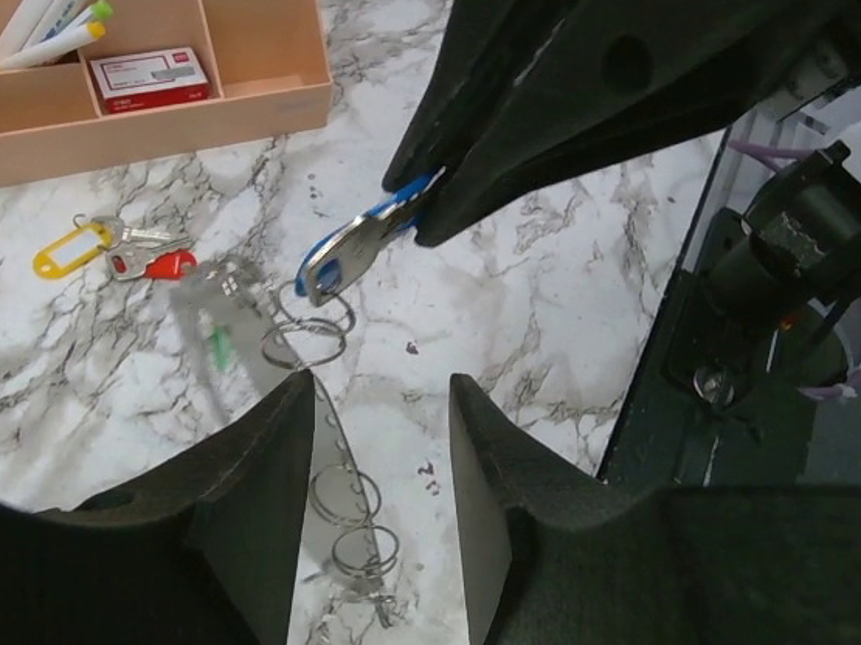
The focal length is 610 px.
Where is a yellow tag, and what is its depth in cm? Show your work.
Location: (84, 244)
Edges: (36, 273), (107, 229)
Apparent span = √((107 − 36)² + (273 − 229)²) = 84 px
True span ≈ 4.9 cm
Depth = focal length × true span ÷ apparent span = 610 × 4.9 ÷ 84 = 35.6 cm
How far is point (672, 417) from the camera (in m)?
0.413
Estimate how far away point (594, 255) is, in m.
0.475
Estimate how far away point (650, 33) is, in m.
0.076
